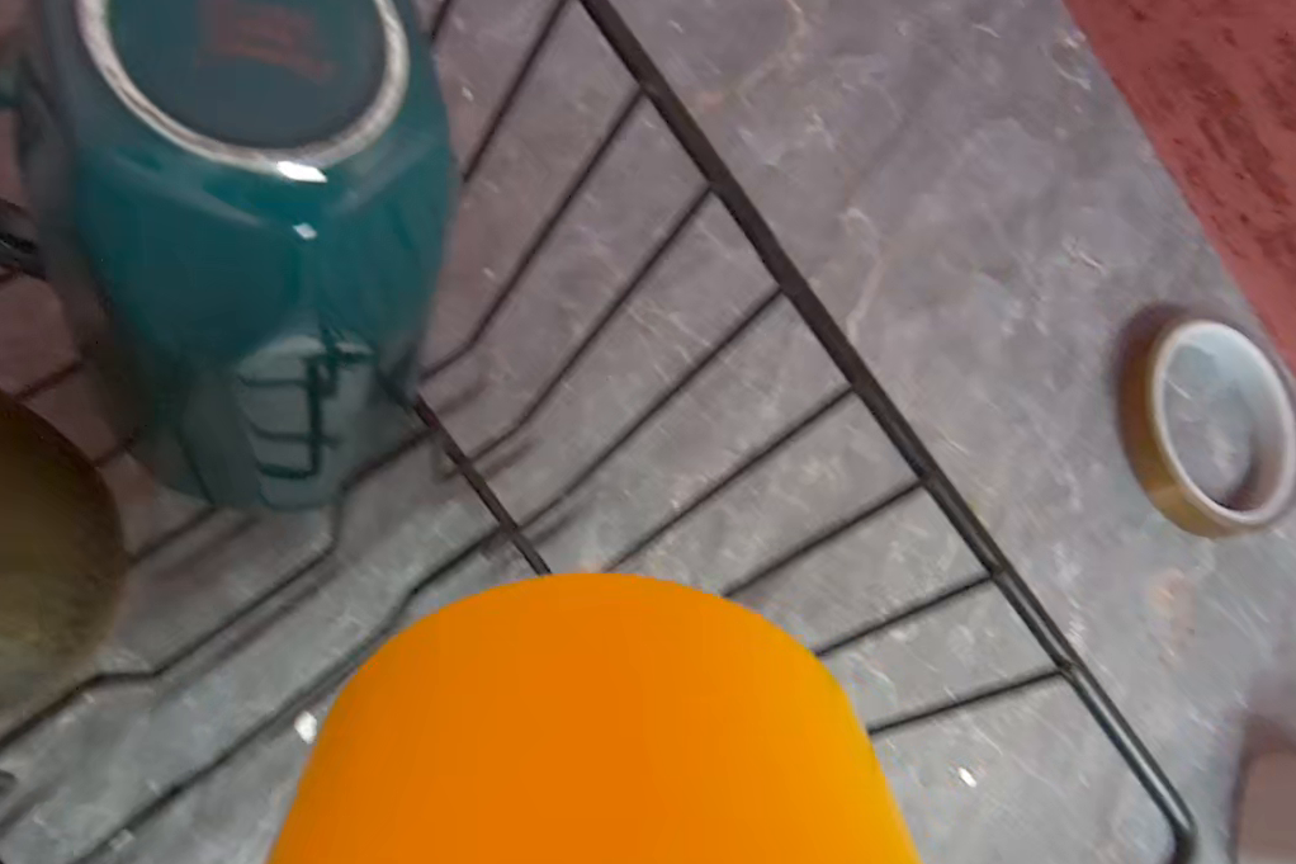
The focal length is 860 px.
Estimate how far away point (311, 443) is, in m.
0.185
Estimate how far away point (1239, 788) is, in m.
0.357
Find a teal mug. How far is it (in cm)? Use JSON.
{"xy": [216, 79], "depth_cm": 12.9}
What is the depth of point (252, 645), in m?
0.246
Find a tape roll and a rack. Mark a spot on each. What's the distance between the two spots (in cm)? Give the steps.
Tape roll: pixel (1205, 513), depth ~ 36.0 cm
Rack: pixel (538, 476), depth ~ 28.3 cm
Difference across the image ~ 27.6 cm
Depth difference = 36.0 - 28.3 = 7.7 cm
Distance = sqrt(difference across the image**2 + depth difference**2) = sqrt(27.6**2 + 7.7**2) = 28.7 cm
